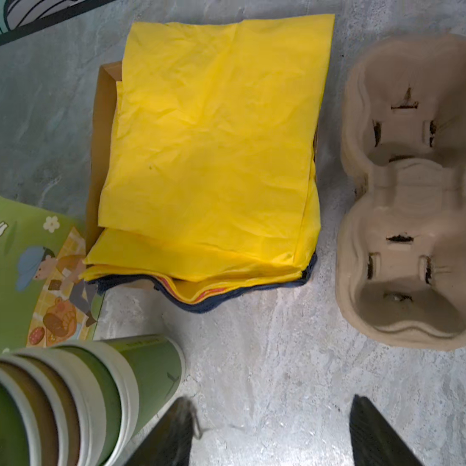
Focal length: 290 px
Q1. To keep a napkin apart from the tan two-cup carrier, which side of the photo, right or left, should it be placed on?
A1. left

Q2. Suppose another picture is butted against this photo's right edge. Is the tan two-cup carrier nearer that shared border than the opposite edge?
A2. yes

